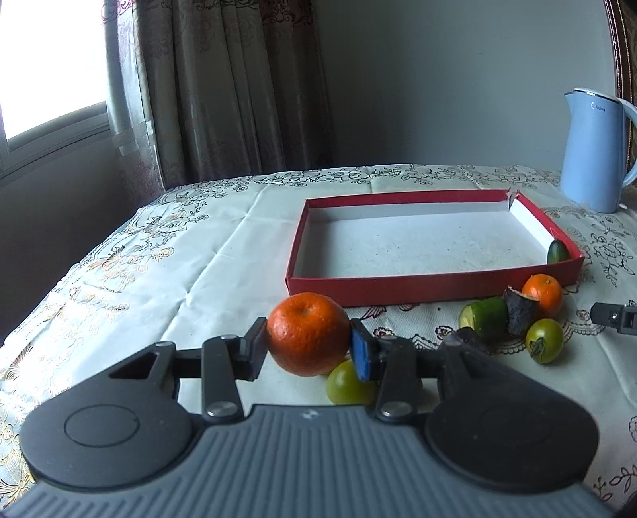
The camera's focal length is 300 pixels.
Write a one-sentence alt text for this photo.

A black and grey gripper reaches over a patterned tablecloth with fruit and a shallow red-edged box on it.

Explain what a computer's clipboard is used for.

It temporarily holds copied or cut data so that it can be pasted somewhere else.

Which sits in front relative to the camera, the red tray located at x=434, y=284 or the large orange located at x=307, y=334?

The large orange.

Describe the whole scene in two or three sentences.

A table or similar surface covered with a pale, floral-patterned cloth holds a shallow box with red sides and a white inside, along with orange and green produce. A dark gripper is in the foreground, with its jaws around an orange fruit. Behind are a bright window, a curtain, a plain wall and a blue jug.

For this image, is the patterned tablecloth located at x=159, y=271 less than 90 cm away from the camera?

Yes.

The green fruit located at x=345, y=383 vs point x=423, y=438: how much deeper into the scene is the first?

11.5 cm.

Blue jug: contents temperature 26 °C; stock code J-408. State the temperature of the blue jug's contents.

26 °C

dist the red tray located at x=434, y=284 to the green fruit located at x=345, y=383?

12.1 cm.

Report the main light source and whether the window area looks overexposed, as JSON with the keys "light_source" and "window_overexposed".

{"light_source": "window", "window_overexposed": true}

